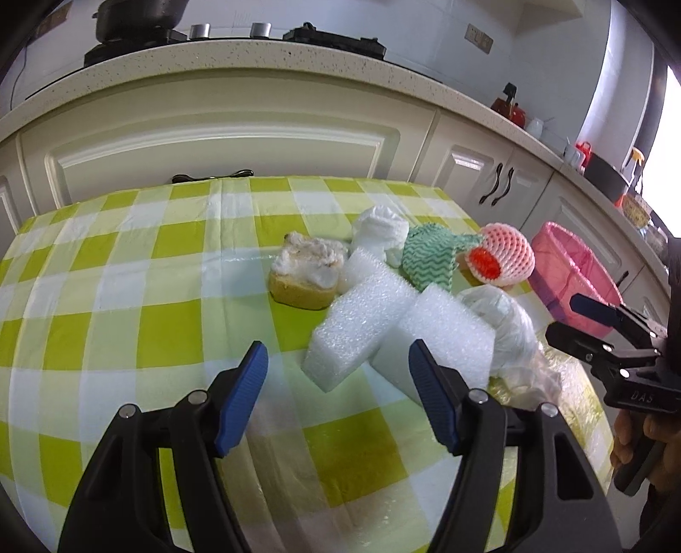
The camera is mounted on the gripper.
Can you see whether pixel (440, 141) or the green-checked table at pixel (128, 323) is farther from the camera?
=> pixel (440, 141)
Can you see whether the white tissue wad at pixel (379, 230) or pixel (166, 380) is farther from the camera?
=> the white tissue wad at pixel (379, 230)
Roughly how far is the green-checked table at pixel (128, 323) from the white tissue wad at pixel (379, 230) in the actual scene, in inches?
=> approximately 9.2in
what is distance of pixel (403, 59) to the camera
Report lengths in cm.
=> approximately 71.9cm
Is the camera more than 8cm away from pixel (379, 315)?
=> yes
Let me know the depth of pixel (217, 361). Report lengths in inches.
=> approximately 6.5in
